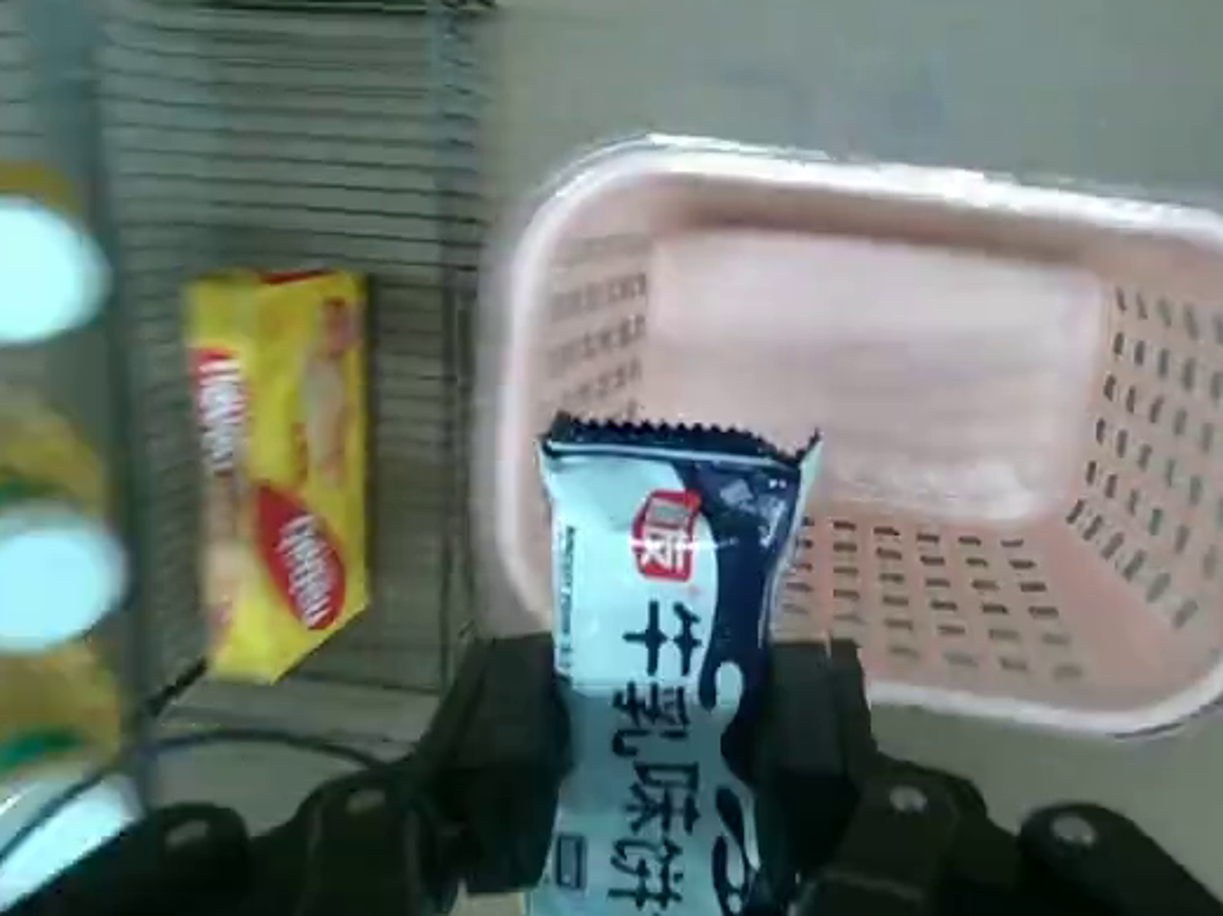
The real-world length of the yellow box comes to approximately 8.0 inches.
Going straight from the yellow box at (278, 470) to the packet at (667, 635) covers 15.4 inches.
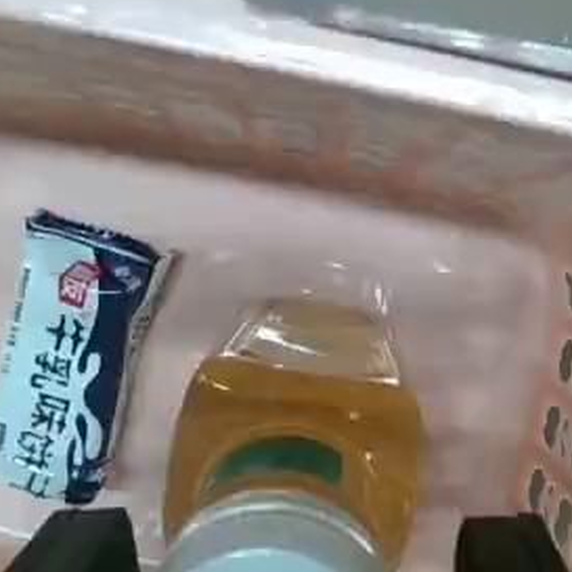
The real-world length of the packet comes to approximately 3.5 inches.
